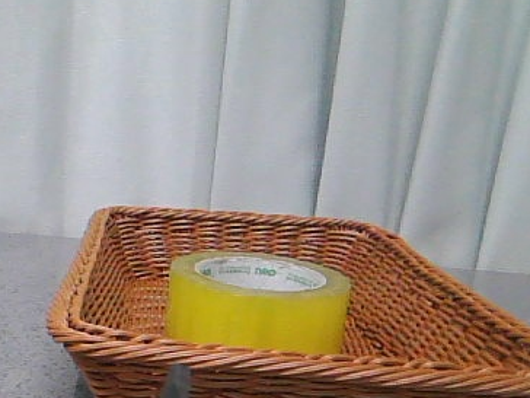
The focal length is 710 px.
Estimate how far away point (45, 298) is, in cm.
57.6
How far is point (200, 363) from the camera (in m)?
0.294
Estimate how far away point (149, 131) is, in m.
0.754
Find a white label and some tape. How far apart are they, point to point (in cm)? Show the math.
White label: at (242, 271), depth ~ 48.3 cm
Tape: at (252, 301), depth ~ 39.4 cm
Offset across the image ~ 2.0 cm
Depth offset = 48.3 - 39.4 = 8.9 cm
Distance = sqrt(offset across the image**2 + depth offset**2) = sqrt(2.0**2 + 8.9**2) = 9.1 cm
